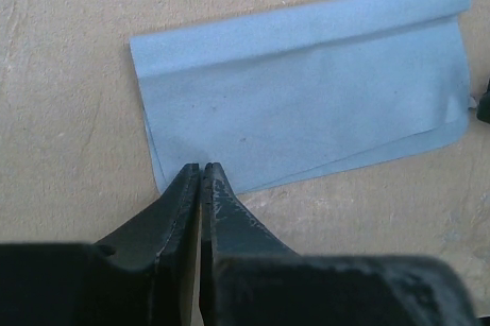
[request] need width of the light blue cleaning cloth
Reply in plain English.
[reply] The light blue cleaning cloth measures 6.7 cm across.
